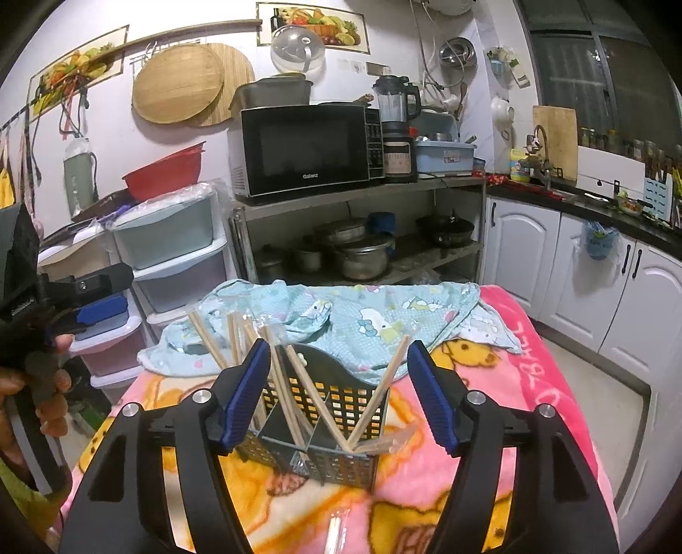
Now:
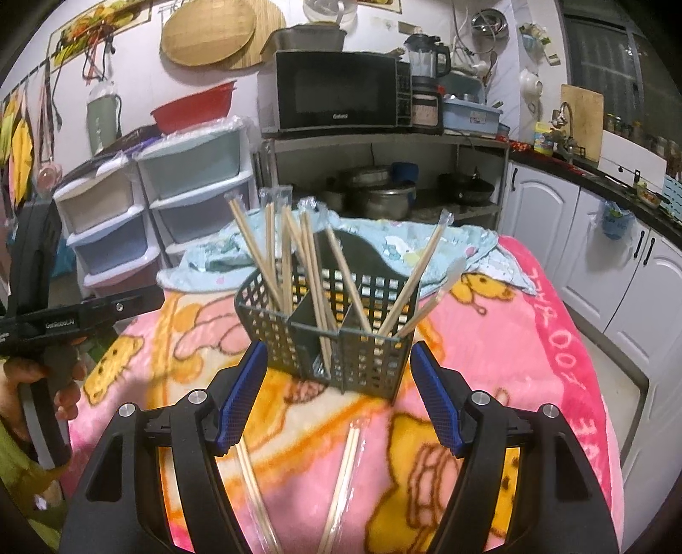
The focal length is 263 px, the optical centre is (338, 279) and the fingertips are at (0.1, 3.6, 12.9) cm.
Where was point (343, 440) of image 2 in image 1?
[326, 529]
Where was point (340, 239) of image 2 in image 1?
[303, 354]
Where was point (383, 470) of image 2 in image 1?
[366, 552]
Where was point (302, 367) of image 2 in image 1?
[280, 465]
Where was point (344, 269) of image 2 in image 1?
[309, 388]
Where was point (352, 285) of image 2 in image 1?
[319, 400]
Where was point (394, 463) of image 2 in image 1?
[375, 546]
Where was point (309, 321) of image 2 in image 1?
[281, 431]
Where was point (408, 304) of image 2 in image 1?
[379, 408]
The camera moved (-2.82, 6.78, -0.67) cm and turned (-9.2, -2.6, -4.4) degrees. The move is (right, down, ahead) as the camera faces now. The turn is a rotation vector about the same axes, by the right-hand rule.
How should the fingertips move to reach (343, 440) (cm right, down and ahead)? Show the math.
In image 1: (326, 529)
Lens distortion: too large to triangulate
Depth ≈ 22.9 cm
Right of the camera ≈ 0.5 cm
Down from the camera ≈ 16.3 cm
From the fingertips = (right, down, depth) - fingertips = (0.5, 16.3, 22.9) - (0.1, 3.6, 12.9) = (0.4, 12.7, 10.0) cm
Between the fingers? no
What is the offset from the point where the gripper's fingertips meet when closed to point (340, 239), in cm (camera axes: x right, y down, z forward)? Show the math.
In image 1: (303, 354)
Lens distortion: small
With the camera's turn undone = (303, 354) rotated by (9.2, 2.6, 4.4) degrees = (312, 307)
Parallax in y = 307 - 239 = 68 px
Pixels from centre = 307 - 279 = 28 px
Depth = (focal length × move down - pixels from centre × move ahead) / parallax = (263 × 6.78 - 28 × (-0.67)) / 68 = (1783.14 - (-18.76)) / 68 = 1801.9 / 68 = 26.5 cm
Right of the camera = (x - centre x) × depth / focal length = (340 - 338) × 26.5 / 263 = 0.2 cm
Down from the camera = (y - centre y) × depth / focal length = (239 - 279) × 26.5 / 263 = -4.0 cm
From the fingertips = (right, down, depth) - fingertips = (0.2, -4.0, 26.5) - (0.1, 3.6, 12.9) = (0.1, -7.6, 13.6) cm
Between the fingers? no
